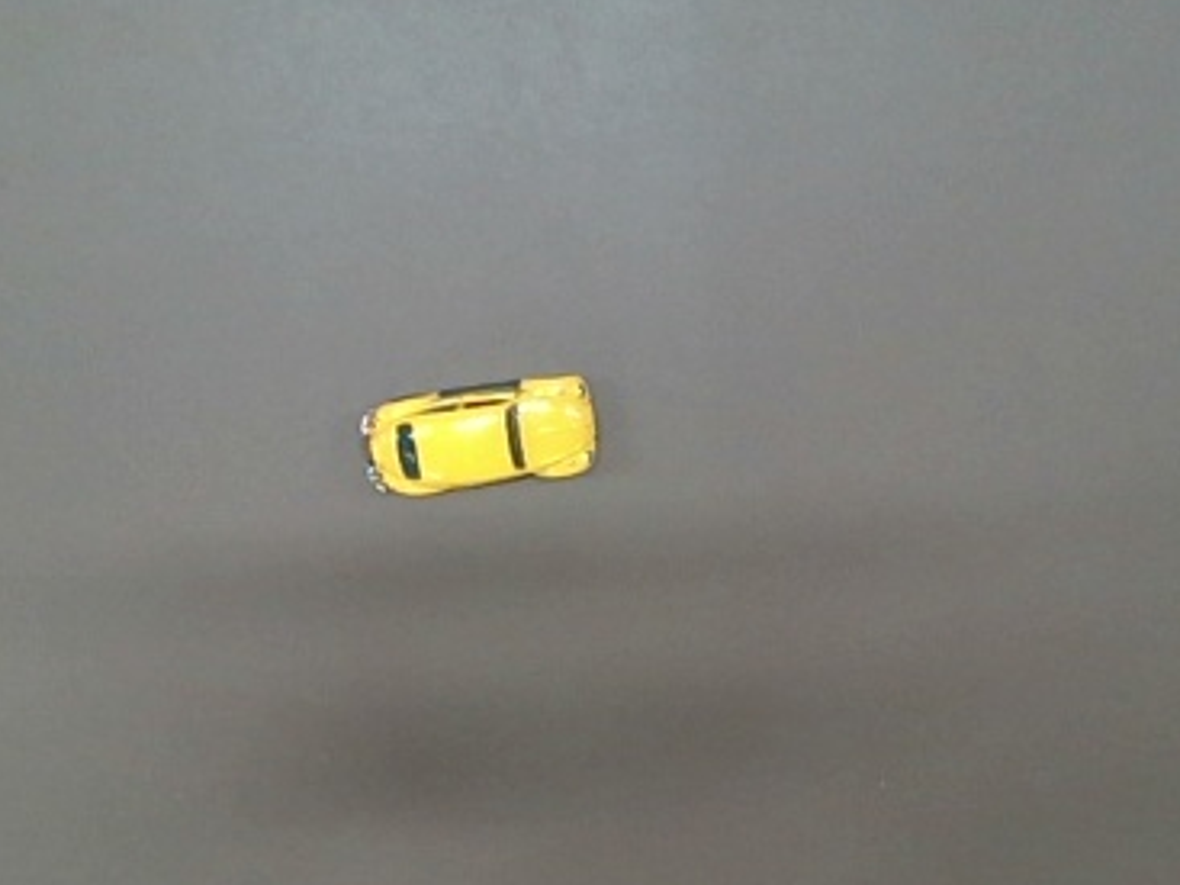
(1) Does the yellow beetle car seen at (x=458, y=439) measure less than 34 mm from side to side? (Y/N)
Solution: N
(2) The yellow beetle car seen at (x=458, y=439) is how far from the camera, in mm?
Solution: ~568 mm
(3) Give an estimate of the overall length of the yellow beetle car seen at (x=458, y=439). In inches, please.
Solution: ~4.3 in
